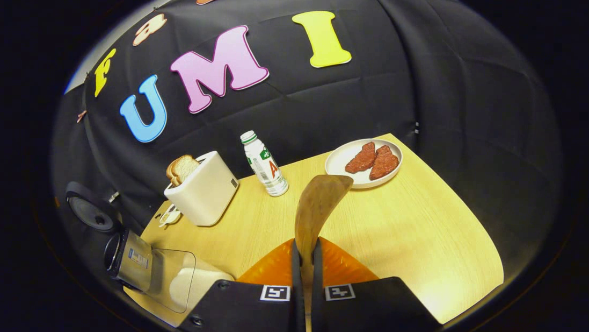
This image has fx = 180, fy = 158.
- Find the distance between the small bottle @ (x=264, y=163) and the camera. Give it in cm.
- Approximately 40.2 centimetres.
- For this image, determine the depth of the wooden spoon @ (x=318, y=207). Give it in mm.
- Approximately 107 millimetres.
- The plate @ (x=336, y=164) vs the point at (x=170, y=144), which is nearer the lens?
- The plate @ (x=336, y=164).
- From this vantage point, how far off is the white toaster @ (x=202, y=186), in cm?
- Approximately 42.3 centimetres.
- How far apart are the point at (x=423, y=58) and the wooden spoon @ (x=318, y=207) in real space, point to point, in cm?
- Approximately 77.4 centimetres.
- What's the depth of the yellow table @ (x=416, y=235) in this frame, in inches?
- Approximately 8.1 inches.
